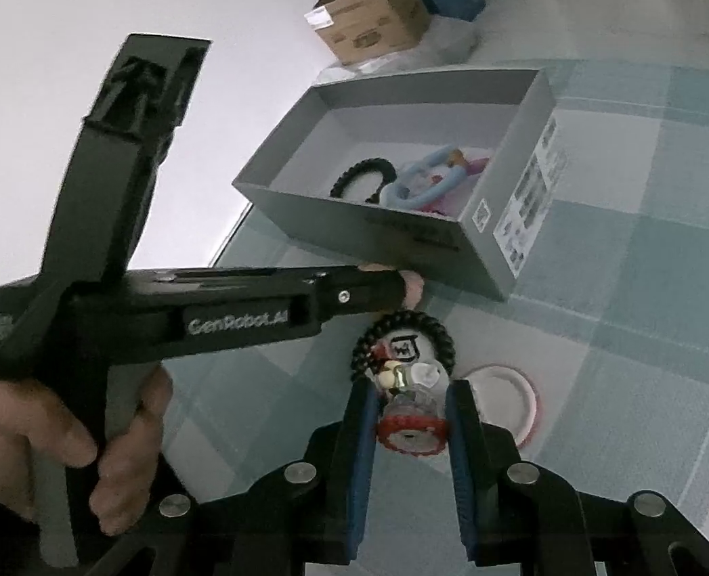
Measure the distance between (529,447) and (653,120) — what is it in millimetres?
190

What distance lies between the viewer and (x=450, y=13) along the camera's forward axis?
3.507ft

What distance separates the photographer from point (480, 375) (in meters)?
0.17

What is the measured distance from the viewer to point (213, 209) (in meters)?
1.07

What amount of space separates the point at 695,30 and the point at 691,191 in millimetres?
1020

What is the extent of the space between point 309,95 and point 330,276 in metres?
0.18

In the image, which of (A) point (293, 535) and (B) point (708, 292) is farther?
(B) point (708, 292)

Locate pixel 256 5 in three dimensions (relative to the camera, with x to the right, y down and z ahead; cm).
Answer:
(-29.6, -76.8, 93.7)

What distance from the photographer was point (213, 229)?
108.3 cm

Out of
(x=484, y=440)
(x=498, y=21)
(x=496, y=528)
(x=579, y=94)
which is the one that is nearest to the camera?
(x=496, y=528)

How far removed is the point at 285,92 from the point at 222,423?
3.488ft

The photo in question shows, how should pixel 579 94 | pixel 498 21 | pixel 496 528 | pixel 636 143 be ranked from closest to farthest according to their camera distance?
pixel 496 528, pixel 636 143, pixel 579 94, pixel 498 21

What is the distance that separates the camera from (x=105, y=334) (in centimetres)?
10.2

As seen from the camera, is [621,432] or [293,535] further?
[621,432]

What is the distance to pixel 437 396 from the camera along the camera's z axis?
4.68 inches

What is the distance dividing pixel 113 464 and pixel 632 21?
1297 mm

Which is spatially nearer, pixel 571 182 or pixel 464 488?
pixel 464 488

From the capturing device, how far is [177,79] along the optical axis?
0.11 metres

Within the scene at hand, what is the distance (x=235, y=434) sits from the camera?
0.24 metres

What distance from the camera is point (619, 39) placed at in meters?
0.76

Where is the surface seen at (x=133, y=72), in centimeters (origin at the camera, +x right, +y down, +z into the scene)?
(-7.1, -6.6, 10.5)

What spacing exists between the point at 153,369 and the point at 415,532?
0.407 feet

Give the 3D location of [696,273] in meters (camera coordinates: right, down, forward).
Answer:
(0.143, -0.006, 0.132)
